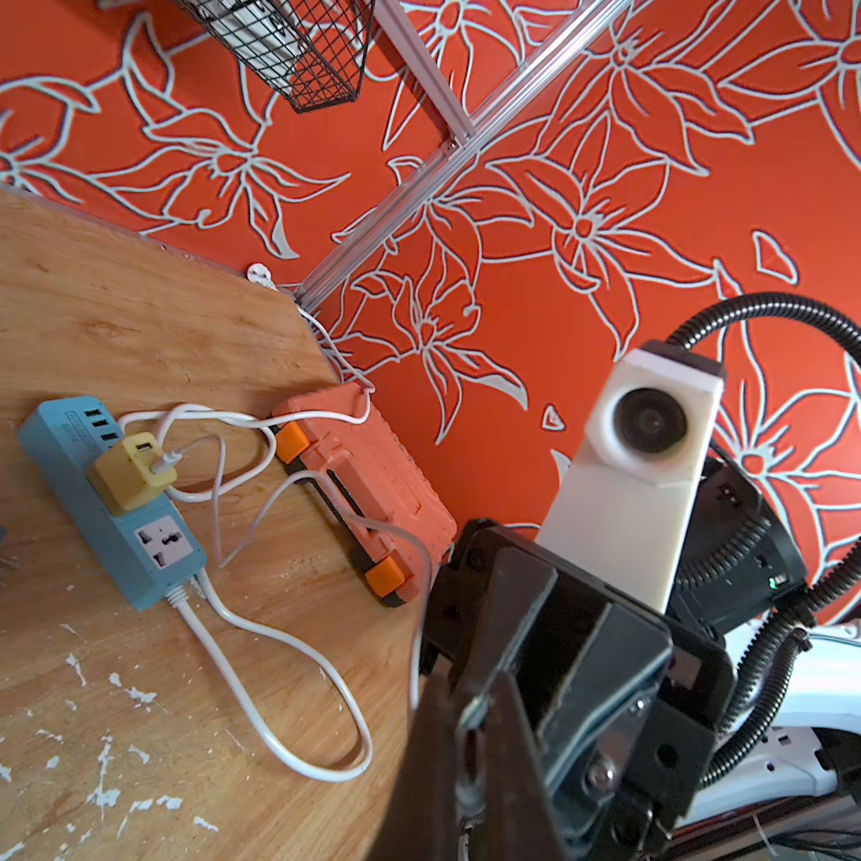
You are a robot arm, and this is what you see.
How far must the jaws travel forward to reach the level of the yellow charger, in inches? Roughly is fine. Answer: about 9 inches
How far must the jaws travel forward to reach the level of the blue power strip, in inches? Roughly is fine. Answer: about 10 inches
what's the side-to-side gap from the fingers to the blue power strip
Give it in inches. Roughly is fine. Answer: left: 12 inches
